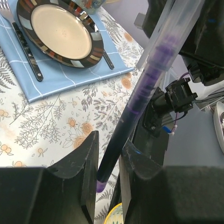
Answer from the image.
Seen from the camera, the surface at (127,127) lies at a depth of 10.6cm.
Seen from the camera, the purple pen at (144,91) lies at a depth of 8.8cm.
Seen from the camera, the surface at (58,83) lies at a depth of 39.4cm.
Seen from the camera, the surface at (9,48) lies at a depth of 35.2cm.
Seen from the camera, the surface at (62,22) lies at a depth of 46.7cm.
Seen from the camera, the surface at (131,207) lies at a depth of 6.3cm.
